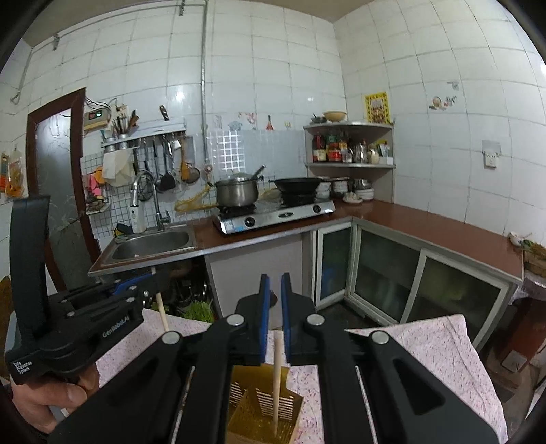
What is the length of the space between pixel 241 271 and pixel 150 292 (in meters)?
0.959

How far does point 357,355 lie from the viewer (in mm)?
62

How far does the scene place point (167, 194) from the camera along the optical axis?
1244 millimetres

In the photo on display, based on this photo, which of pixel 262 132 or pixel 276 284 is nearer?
pixel 276 284

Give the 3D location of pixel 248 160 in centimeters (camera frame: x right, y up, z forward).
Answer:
(-18.2, 47.6, 149.4)

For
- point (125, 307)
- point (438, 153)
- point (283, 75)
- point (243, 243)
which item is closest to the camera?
point (125, 307)

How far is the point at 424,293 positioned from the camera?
2.814 ft

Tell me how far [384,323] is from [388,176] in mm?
1152

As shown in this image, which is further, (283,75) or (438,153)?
(283,75)

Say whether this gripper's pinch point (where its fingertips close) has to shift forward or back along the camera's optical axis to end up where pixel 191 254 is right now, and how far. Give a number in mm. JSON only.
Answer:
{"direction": "forward", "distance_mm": 762}

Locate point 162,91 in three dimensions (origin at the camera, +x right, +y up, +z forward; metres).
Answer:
(-0.768, 0.918, 1.088)

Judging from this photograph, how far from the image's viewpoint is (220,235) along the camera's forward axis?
3.512 ft

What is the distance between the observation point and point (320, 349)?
0.063m

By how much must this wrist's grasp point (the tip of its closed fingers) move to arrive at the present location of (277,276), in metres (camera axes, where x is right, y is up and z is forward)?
(0.025, -0.273, 1.093)

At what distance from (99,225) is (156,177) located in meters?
0.586

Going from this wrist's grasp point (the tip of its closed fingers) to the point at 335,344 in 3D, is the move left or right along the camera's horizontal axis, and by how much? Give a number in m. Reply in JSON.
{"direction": "right", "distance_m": 0.020}

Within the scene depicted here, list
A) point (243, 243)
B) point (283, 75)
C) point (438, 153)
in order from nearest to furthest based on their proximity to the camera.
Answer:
point (243, 243)
point (438, 153)
point (283, 75)

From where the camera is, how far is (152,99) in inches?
42.18

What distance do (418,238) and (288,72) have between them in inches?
62.27

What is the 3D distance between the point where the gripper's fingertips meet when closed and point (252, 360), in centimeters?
6.7

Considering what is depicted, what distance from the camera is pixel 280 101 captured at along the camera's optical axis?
58.21 inches

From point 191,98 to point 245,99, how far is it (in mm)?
405

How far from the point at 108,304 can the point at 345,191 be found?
5.902 feet

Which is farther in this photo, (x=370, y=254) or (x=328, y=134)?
(x=328, y=134)

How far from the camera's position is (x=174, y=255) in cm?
86.0

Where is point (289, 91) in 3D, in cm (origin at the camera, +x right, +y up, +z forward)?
(12.9, 110.0, 148.5)

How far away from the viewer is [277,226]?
3.738 feet
